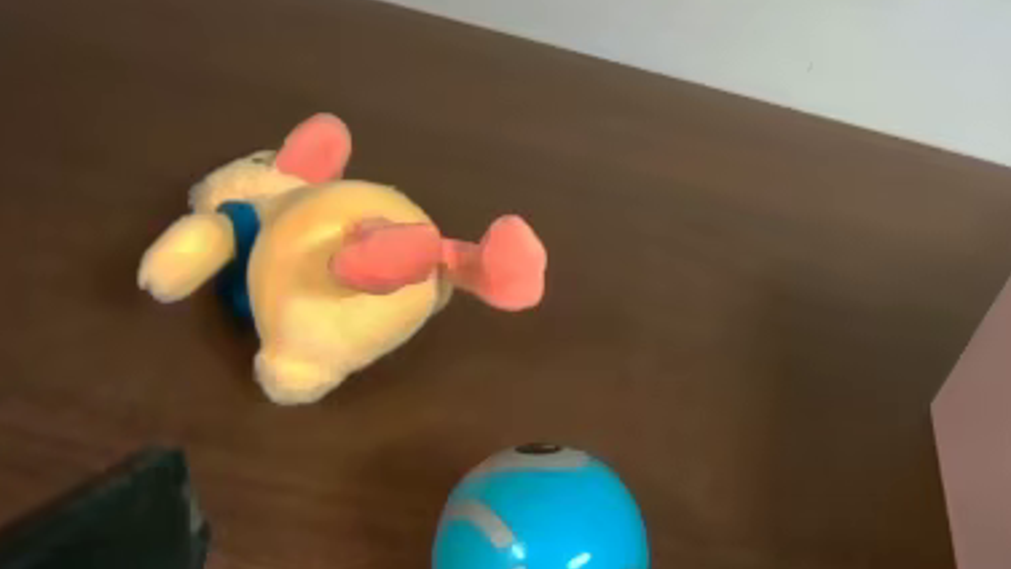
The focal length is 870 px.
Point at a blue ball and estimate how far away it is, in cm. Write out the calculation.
Location: (540, 538)
Edges: (433, 552), (647, 552)
Span in the image = 647 - 433 = 214 px
Real span ≈ 5.6 cm
Distance from the camera = focal length * real span / span in the image = 870 * 5.6 / 214 = 22.8 cm
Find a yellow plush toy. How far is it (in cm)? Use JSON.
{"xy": [336, 267], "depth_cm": 25.4}
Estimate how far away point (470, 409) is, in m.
0.317
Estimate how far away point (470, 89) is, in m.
0.523
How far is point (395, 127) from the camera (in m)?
0.466
